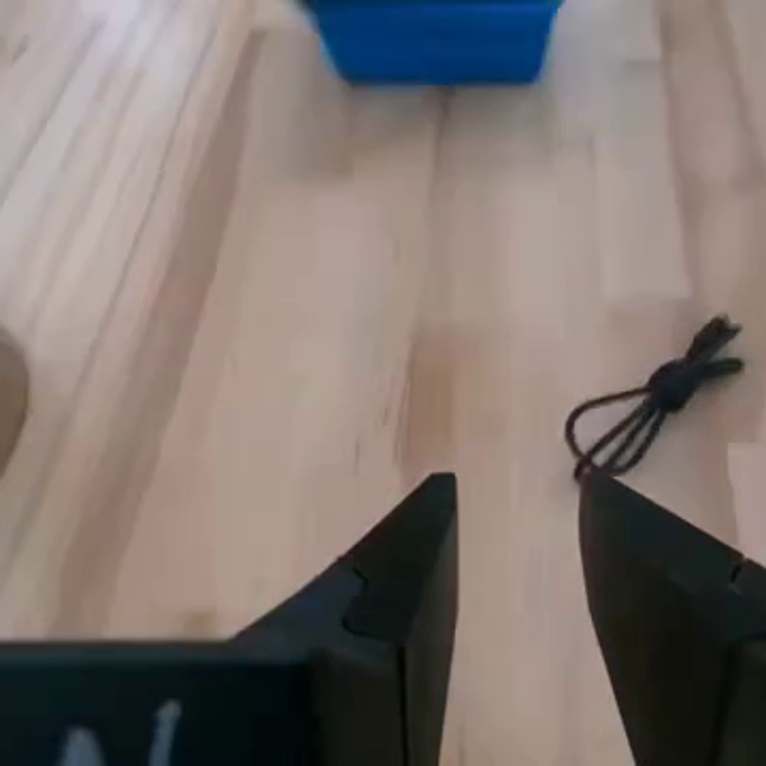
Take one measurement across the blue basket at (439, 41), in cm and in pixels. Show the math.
Physical size ≈ 13.1 cm
Opposite edges: (324, 42), (545, 42)
Size in the image = 545 - 324 = 221 px
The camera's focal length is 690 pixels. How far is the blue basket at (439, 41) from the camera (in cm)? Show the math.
Depth = focal length * physical size / size in the image = 690 * 13.1 / 221 = 40.9 cm
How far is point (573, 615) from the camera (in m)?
0.266
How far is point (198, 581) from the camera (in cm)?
28.0
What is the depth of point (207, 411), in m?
0.321
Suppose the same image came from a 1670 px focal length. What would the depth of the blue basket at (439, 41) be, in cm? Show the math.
Depth = focal length * physical size / size in the image = 1670 * 13.1 / 221 = 99.0 cm
